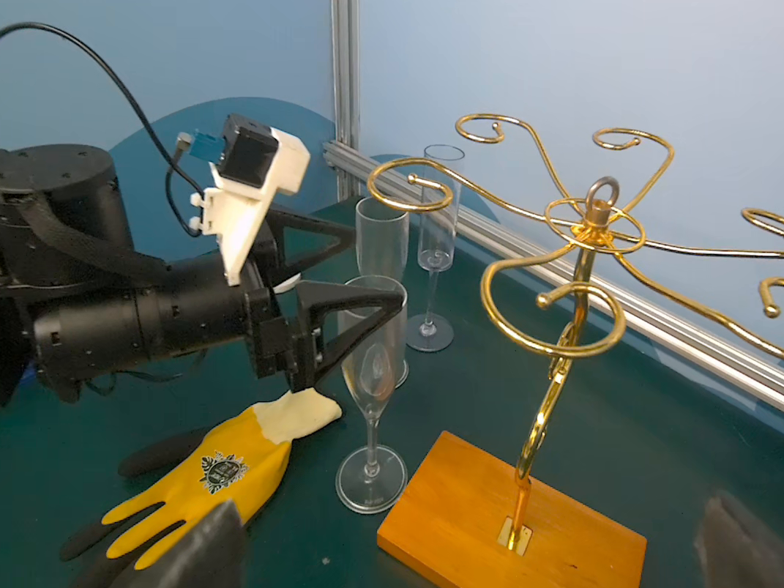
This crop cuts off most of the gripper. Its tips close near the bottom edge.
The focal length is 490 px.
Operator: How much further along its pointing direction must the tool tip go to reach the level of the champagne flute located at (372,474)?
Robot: 284 millimeters
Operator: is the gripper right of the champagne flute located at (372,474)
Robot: yes
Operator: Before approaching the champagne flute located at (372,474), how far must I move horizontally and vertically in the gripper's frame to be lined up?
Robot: left by 90 millimeters, down by 320 millimeters
